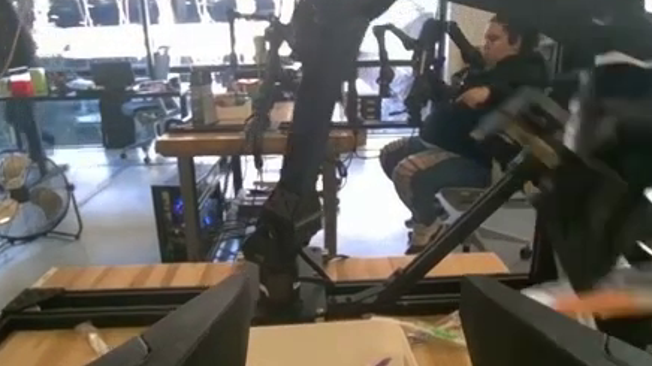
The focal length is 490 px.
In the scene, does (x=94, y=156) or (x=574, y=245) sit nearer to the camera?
(x=574, y=245)

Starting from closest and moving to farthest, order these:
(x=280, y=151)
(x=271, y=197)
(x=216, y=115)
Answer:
(x=271, y=197)
(x=280, y=151)
(x=216, y=115)

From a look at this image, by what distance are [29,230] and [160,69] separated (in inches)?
71.97

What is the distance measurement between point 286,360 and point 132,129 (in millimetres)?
4136

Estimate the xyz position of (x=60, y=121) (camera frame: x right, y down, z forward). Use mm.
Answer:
(-2370, -546, 4292)

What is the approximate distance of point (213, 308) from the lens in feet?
0.272

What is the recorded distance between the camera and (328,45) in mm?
492

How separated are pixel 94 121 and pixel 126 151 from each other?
0.368 m

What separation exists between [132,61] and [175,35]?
46.1cm

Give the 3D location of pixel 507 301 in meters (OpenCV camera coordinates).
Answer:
(0.033, 0.022, 0.089)

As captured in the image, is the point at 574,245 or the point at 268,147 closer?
the point at 574,245

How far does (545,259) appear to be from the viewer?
0.637m

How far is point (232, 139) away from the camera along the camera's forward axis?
6.214ft

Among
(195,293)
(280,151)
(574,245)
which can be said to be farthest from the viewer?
(280,151)

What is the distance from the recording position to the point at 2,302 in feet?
7.880

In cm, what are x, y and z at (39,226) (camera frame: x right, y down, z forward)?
(-186.7, 28.3, 310.2)

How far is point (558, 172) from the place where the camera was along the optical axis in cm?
32.3

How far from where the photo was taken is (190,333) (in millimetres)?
72

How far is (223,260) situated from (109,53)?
274.9 centimetres

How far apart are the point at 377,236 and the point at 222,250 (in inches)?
36.46

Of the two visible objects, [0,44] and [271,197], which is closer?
[271,197]

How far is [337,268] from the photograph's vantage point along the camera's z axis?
2.580 feet

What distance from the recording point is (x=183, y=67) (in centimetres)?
427.2
